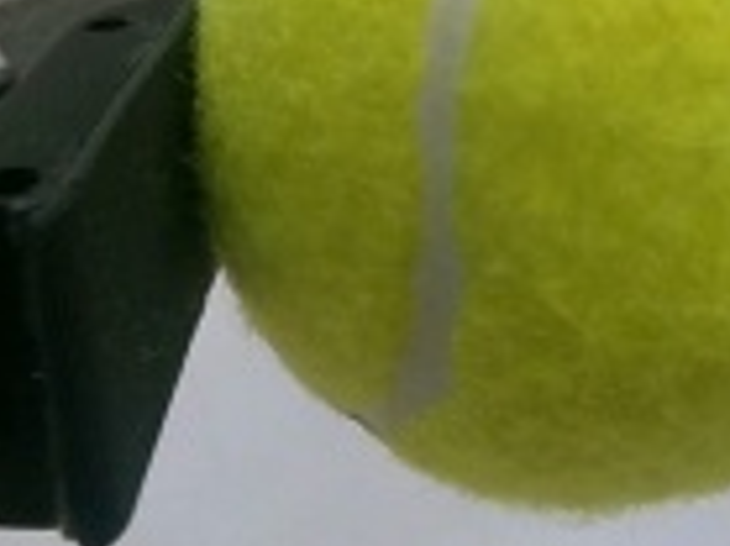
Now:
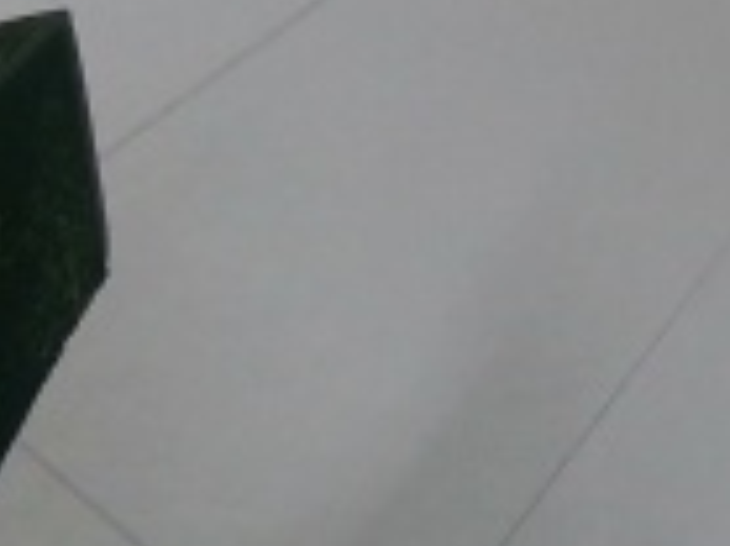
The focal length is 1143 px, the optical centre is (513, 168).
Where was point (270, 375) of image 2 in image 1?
out of view
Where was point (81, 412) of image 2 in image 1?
out of view
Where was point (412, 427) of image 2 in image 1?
out of view
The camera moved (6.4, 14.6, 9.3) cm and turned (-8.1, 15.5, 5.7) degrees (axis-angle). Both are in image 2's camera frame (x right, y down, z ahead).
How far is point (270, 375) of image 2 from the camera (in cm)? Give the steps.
Same point in image 1: out of view, so can't triangulate
Estimated depth: about 16.8 cm
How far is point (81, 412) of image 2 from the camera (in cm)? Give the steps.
Same point in image 1: out of view, so can't triangulate
Estimated depth: about 15.9 cm
